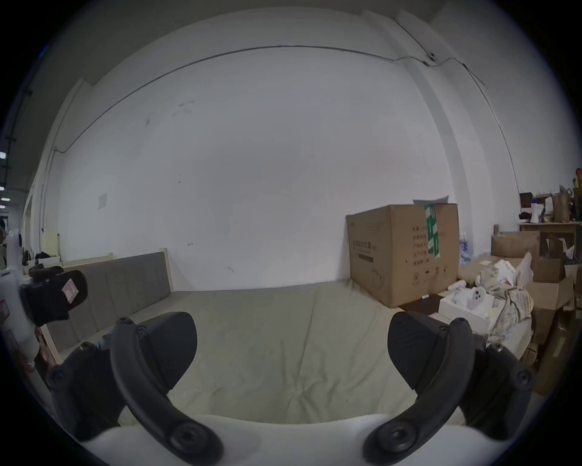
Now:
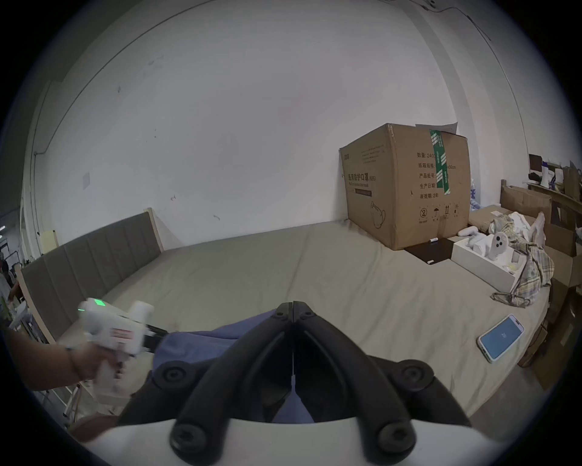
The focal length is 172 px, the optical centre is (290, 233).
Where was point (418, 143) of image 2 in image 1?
[413, 218]
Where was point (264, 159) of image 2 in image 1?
[279, 221]
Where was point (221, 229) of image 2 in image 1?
[234, 281]
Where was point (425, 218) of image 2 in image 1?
[417, 280]
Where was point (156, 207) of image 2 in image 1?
[172, 249]
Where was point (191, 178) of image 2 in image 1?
[209, 229]
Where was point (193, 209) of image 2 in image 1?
[208, 258]
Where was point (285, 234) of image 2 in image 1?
[294, 291]
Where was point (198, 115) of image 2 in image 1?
[221, 171]
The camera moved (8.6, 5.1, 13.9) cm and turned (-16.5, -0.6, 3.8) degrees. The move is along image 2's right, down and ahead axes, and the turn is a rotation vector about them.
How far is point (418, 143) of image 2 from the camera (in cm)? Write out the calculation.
Match in image 1: (413, 218)
Lens distortion: too large to triangulate
Depth by eye: about 48.7 cm
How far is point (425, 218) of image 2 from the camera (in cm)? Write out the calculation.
Match in image 1: (417, 280)
Lens distortion: too large to triangulate
Depth by eye: about 57.2 cm
